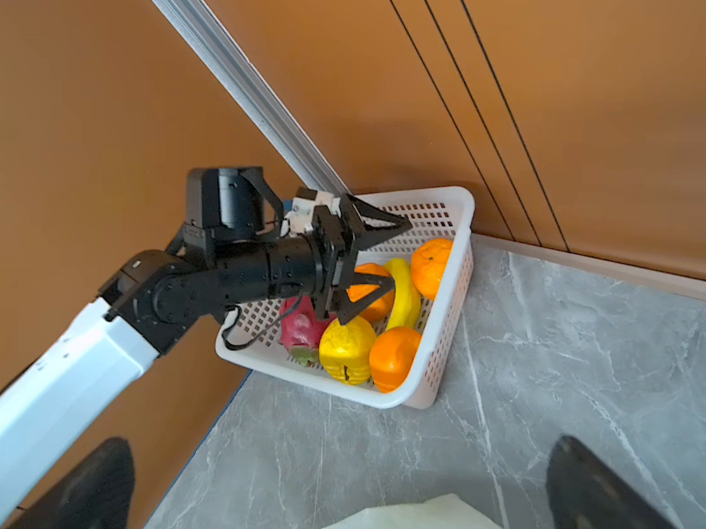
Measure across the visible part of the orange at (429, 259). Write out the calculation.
Physical size ≈ 6.6 cm
Edge pixels: (419, 291), (436, 239)
Size in the image = sqrt((436 - 419)^2 + (291 - 239)^2) = 55 px
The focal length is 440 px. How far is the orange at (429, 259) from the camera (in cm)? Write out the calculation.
Distance = focal length * physical size / size in the image = 440 * 6.6 / 55 = 52.8 cm
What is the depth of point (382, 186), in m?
0.73
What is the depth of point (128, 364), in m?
0.33
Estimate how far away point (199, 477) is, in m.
0.64
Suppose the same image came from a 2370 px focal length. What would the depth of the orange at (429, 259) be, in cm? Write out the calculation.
Distance = focal length * physical size / size in the image = 2370 * 6.6 / 55 = 284.4 cm
